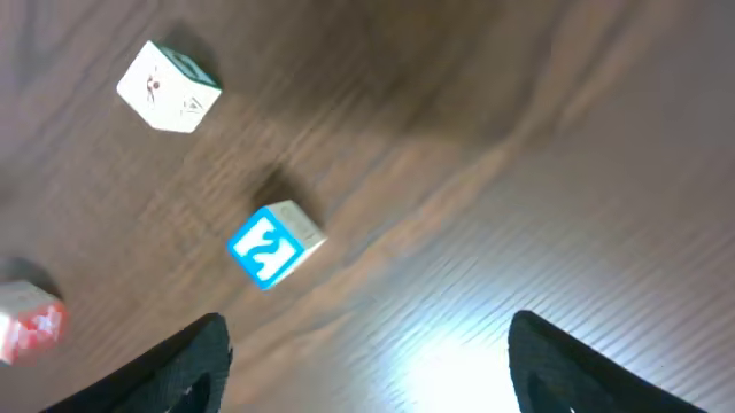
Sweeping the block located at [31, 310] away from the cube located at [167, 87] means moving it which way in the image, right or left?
left
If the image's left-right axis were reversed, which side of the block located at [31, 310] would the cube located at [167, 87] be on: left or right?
left
